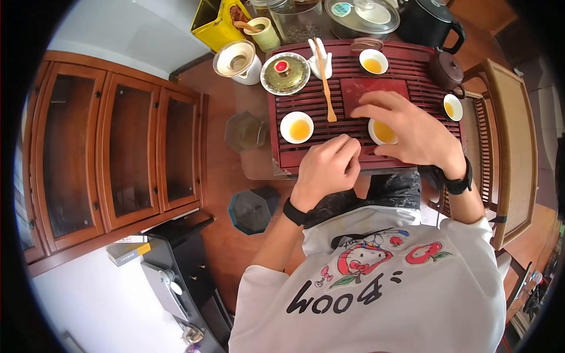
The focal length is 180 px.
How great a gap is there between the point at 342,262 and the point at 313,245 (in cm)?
19.5

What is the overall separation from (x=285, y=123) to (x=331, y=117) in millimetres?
87

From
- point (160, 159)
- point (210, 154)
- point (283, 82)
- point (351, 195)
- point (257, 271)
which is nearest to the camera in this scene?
point (283, 82)

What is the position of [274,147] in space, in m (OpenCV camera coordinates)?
(-0.034, -0.062, 0.343)

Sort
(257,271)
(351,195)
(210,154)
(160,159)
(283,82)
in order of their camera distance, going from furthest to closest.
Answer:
(210,154) > (160,159) > (351,195) > (257,271) > (283,82)

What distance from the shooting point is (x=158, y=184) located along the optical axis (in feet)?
2.591

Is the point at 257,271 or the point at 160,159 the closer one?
the point at 257,271

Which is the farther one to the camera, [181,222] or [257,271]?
[181,222]

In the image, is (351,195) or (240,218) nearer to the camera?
(351,195)

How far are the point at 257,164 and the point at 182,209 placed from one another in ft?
2.934

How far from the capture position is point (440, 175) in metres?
0.213

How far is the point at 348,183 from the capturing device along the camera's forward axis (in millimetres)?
294

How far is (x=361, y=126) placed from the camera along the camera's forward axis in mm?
315

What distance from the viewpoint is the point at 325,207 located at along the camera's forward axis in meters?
0.502

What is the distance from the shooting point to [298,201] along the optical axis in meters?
0.323

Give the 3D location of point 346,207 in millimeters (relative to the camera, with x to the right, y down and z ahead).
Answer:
(157, 83, 517)

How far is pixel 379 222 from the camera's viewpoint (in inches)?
16.49

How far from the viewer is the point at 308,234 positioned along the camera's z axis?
52.2 centimetres

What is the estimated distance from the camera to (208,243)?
3.970 feet

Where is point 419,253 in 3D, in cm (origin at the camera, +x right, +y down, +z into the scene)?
(19.1, 11.2, 20.7)

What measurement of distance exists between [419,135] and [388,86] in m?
0.168

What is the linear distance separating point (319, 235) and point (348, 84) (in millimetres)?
384

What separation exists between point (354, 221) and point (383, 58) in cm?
37.8
